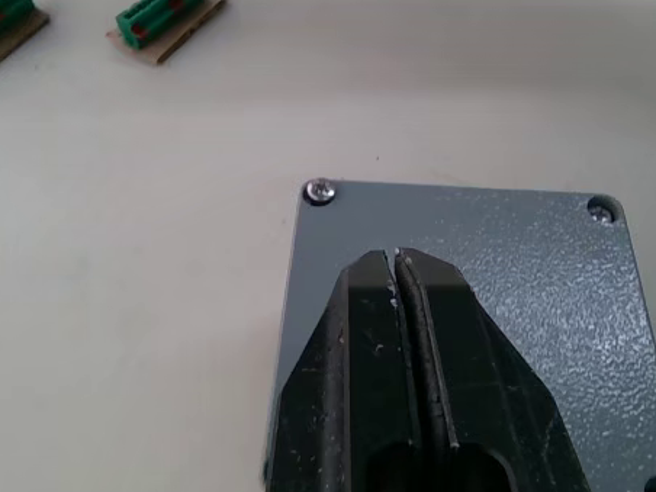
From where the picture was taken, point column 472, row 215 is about 5.2 inches away.
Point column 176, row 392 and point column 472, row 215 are 3.9 inches apart.
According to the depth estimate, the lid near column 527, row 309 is 4.6 inches from the camera.
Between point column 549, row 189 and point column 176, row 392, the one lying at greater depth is point column 549, row 189.
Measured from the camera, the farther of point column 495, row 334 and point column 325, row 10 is point column 325, row 10.
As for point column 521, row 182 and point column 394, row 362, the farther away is point column 521, row 182.
